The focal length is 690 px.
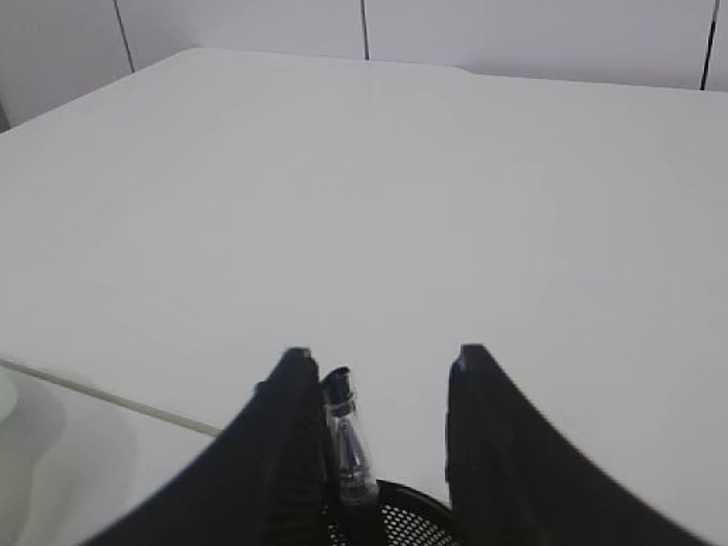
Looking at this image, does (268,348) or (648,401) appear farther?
(268,348)

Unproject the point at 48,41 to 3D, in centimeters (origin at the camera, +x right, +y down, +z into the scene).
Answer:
(-51.9, -38.2, 114.0)

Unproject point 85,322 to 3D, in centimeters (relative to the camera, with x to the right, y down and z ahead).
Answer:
(-18.2, 3.2, 46.6)

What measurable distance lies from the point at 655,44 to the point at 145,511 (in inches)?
30.47

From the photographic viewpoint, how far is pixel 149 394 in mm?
402

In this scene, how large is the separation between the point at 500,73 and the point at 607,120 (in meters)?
0.193

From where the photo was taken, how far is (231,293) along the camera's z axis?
1.565 ft

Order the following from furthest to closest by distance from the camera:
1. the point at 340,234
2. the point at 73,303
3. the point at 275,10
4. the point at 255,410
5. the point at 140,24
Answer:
the point at 140,24
the point at 275,10
the point at 340,234
the point at 73,303
the point at 255,410

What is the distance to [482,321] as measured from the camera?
42.6cm

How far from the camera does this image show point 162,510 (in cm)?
7.5

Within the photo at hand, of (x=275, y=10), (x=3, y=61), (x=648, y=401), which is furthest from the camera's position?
(x=3, y=61)

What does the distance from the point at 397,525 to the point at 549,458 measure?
139mm

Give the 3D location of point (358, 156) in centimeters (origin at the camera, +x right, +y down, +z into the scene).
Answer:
(-0.5, -11.0, 64.6)

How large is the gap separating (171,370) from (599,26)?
58.8 cm

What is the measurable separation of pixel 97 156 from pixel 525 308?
18.96 inches

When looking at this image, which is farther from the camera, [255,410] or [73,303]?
[73,303]

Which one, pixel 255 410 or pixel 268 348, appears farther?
pixel 268 348

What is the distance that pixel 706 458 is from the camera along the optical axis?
326 mm

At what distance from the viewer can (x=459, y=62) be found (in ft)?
2.732

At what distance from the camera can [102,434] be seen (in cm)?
38.0

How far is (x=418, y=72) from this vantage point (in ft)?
2.764

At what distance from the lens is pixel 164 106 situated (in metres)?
0.822

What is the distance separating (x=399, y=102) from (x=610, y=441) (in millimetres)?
510
